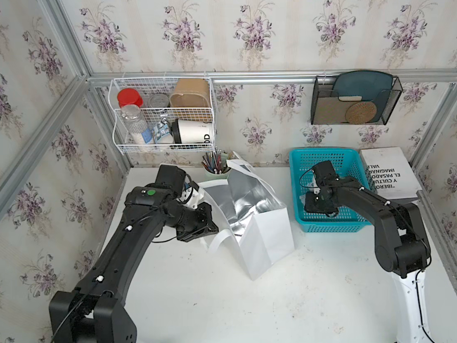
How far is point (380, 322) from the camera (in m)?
0.834
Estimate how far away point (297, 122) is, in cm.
112.7
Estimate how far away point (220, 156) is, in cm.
105.7
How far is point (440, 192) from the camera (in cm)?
112.2
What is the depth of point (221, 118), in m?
1.115
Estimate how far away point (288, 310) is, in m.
0.862
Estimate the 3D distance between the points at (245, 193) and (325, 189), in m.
0.293
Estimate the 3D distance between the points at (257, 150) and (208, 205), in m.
0.546
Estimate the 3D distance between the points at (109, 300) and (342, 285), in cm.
68.7
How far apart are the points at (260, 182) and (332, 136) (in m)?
0.541
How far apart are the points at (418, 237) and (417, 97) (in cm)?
65.3
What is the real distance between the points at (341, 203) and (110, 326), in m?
0.578
